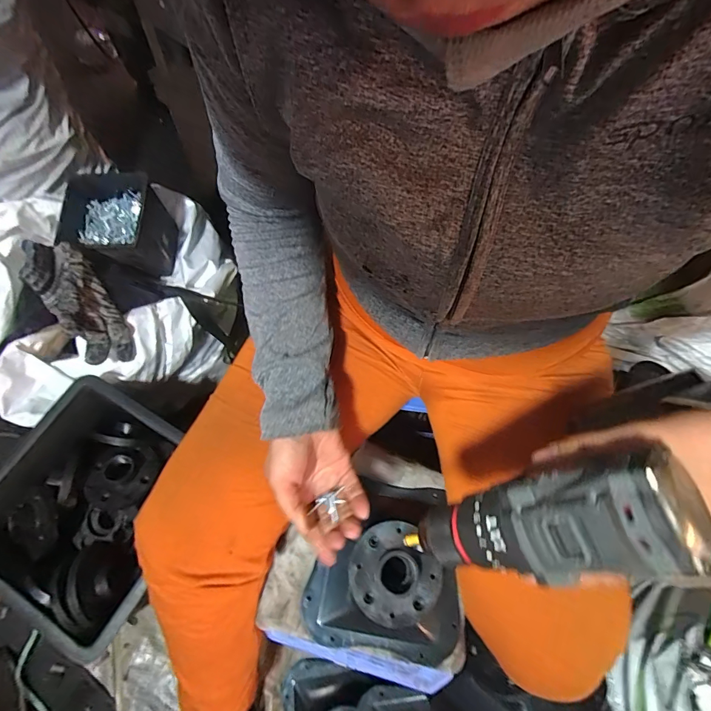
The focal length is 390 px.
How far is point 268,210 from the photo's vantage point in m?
0.36

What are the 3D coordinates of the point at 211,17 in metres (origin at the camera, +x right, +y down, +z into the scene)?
(-0.069, -0.163, 0.187)

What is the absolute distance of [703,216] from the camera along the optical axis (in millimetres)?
180

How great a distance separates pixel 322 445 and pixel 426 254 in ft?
0.74

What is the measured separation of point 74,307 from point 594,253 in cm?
60.5

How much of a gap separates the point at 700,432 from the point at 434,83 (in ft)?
0.74

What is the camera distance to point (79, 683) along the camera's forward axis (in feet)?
2.07

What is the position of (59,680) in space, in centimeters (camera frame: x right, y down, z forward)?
(-48.0, 52.6, 62.8)

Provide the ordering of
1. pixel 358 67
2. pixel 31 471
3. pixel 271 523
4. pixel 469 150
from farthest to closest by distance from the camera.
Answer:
pixel 31 471 > pixel 271 523 > pixel 469 150 > pixel 358 67

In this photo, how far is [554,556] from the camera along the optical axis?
191mm

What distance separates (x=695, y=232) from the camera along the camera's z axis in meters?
0.19

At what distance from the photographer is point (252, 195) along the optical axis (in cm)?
34.7

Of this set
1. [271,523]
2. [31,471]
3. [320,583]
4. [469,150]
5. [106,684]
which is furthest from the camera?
[106,684]

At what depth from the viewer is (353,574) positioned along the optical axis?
1.323 feet

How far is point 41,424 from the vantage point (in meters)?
0.53

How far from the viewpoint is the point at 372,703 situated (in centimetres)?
55.0

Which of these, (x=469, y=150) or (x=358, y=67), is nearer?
(x=358, y=67)

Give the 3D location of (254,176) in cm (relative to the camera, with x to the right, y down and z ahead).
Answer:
(-8.2, -14.5, 31.5)

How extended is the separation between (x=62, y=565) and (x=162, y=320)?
0.36 m

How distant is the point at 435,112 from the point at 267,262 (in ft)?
0.72

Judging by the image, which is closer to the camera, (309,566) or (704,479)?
(704,479)

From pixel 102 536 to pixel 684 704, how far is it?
2.382ft
